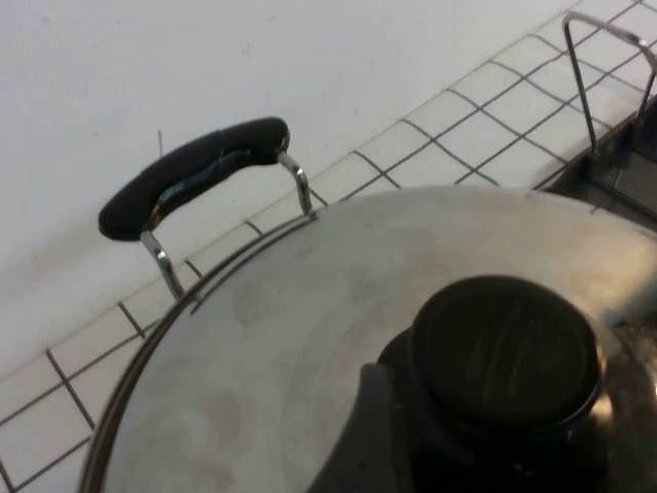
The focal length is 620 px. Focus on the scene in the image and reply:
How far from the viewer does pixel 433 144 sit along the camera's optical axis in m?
0.492

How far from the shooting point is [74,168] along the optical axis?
0.349 metres

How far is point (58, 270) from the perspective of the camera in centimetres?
38.2

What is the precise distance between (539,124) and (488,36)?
8.7 centimetres

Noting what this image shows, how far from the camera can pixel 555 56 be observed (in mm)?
546

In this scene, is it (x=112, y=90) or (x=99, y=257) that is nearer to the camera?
(x=112, y=90)

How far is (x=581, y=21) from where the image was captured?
566mm

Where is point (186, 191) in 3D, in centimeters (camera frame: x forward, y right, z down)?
(25.7, -5.9, -2.3)

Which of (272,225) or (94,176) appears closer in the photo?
(94,176)

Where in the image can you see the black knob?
(504, 353)

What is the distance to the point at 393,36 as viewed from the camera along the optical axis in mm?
448

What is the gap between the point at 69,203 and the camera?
36.1 centimetres

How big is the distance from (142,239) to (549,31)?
17.99 inches

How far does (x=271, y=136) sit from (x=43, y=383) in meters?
0.233

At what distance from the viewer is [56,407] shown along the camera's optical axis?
37.6 cm

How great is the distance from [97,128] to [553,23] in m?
0.418

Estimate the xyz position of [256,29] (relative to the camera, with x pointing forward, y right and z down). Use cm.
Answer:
(37.3, -4.3, -12.9)

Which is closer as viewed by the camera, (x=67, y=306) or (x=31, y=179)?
(x=31, y=179)
